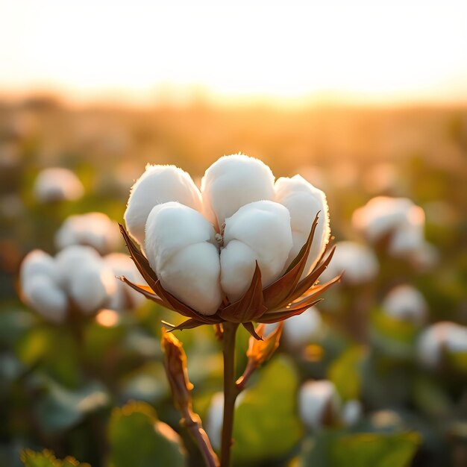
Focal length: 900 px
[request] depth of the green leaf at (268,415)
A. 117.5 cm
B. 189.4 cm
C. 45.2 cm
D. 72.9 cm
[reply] C
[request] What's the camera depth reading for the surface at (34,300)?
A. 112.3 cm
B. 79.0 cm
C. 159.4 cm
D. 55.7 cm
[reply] D
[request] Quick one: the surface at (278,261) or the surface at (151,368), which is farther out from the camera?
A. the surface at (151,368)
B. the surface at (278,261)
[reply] A
